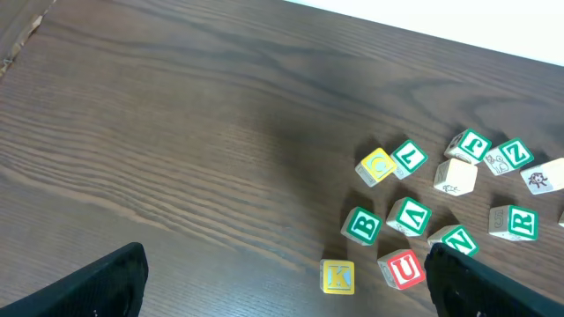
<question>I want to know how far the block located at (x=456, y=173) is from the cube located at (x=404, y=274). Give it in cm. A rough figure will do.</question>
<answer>12</answer>
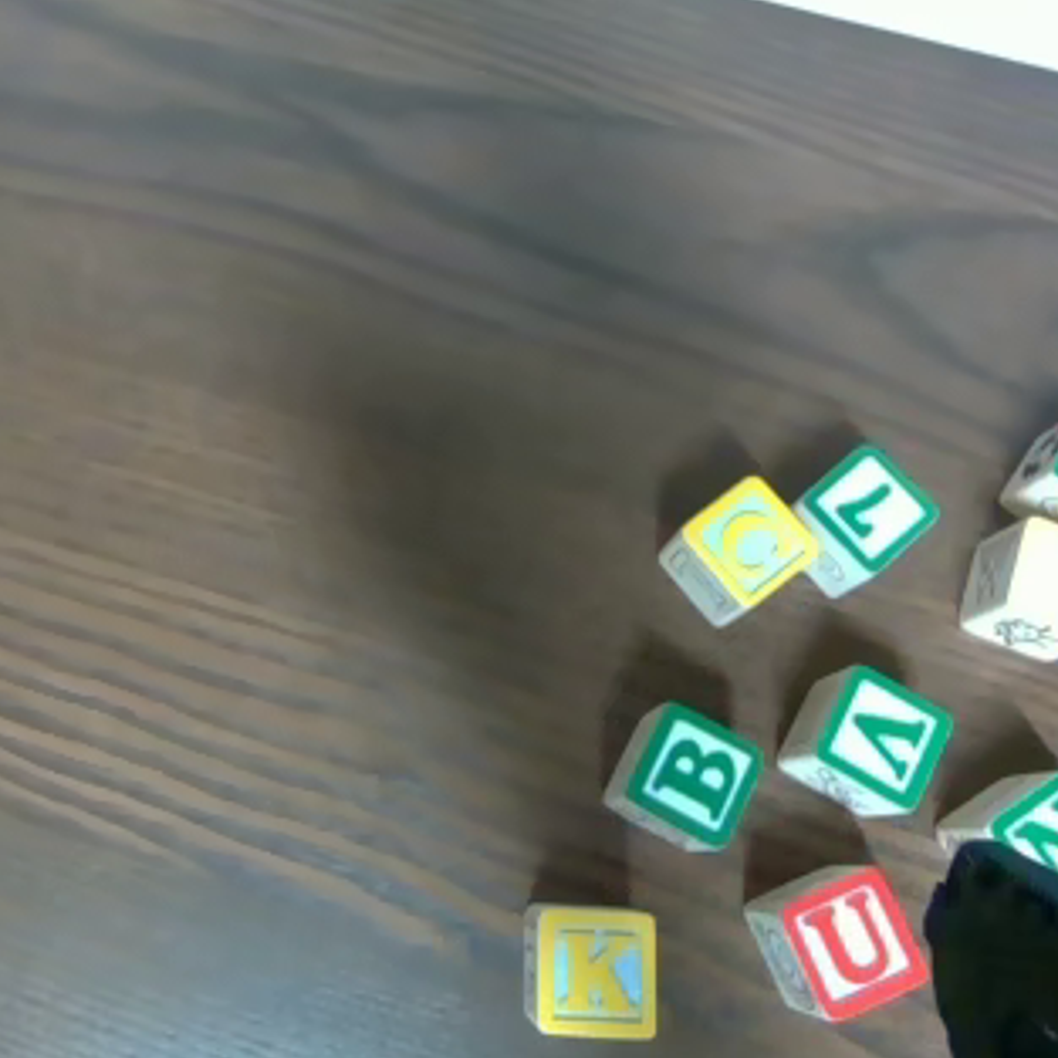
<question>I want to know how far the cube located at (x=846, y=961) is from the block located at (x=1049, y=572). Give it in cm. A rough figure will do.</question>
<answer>12</answer>
